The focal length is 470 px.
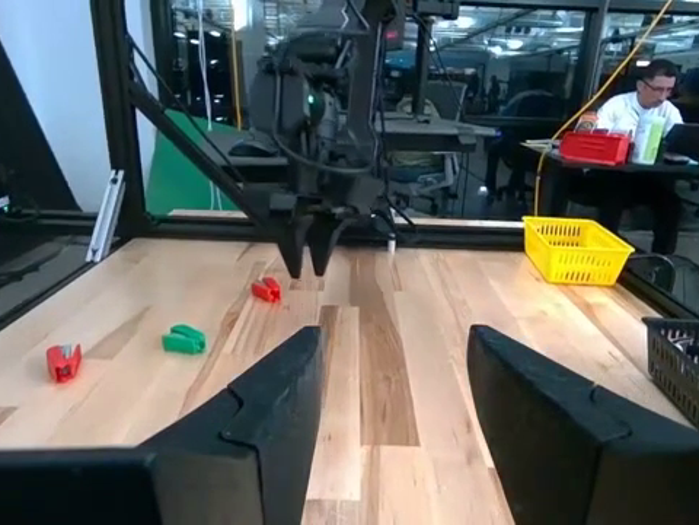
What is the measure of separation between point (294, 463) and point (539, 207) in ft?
9.68

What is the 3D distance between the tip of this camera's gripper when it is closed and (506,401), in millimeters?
30

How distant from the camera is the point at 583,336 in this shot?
50.5cm

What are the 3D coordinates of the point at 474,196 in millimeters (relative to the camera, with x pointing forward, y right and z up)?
(3553, 937, 498)

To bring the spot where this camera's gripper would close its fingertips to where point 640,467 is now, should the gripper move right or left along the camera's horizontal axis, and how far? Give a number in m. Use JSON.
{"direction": "right", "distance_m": 0.020}

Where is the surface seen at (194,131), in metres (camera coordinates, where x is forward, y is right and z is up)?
(0.820, -0.267, 0.225)

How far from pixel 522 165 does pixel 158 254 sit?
10.703ft

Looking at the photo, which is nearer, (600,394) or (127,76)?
(600,394)

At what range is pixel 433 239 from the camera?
2.503ft

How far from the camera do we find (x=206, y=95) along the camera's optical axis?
3352mm

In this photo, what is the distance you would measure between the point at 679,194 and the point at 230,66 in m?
3.06

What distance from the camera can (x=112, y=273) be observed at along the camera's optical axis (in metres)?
0.62

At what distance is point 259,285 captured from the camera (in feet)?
1.85

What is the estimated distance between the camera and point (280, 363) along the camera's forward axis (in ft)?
0.28

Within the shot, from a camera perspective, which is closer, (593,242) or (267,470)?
(267,470)

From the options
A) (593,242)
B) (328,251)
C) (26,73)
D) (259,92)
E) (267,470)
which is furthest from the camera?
(26,73)

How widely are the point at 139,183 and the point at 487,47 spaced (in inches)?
134.99

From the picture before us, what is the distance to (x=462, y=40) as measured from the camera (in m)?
3.50

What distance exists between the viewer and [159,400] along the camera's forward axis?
379 millimetres

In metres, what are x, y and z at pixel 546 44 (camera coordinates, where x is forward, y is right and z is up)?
(3.477, 1.464, 1.615)

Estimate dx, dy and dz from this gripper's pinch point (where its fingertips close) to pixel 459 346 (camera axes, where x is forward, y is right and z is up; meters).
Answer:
(0.368, 0.099, -0.066)

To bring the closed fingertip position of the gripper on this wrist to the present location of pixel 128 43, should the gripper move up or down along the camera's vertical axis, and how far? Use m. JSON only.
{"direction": "up", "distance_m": 0.312}

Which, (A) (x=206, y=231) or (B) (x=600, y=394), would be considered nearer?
(B) (x=600, y=394)

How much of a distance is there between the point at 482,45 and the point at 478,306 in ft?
11.44

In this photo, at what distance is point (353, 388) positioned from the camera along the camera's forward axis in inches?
15.92

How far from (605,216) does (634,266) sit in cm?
243.8

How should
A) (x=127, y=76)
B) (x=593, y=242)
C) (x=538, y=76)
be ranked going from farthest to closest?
(x=538, y=76)
(x=593, y=242)
(x=127, y=76)
